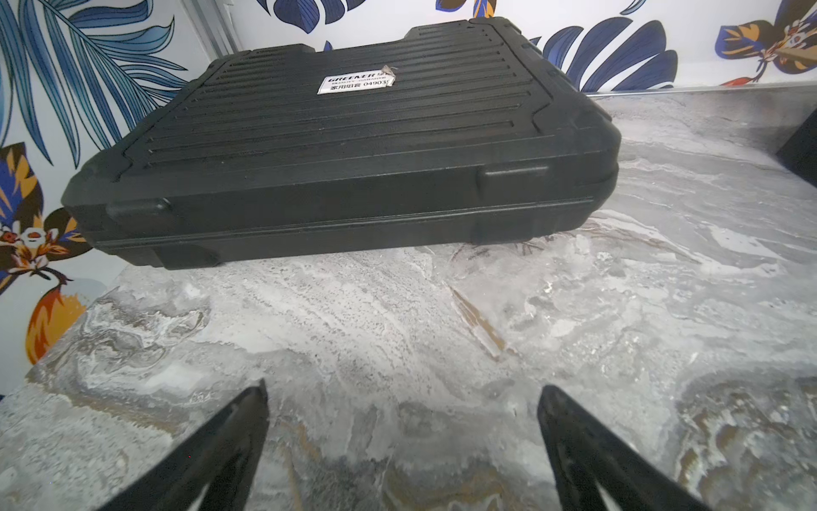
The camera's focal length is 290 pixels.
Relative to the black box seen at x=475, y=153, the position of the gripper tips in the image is lower.
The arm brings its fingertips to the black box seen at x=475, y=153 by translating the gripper 4 centimeters to the right, 6 centimeters up and 10 centimeters forward.
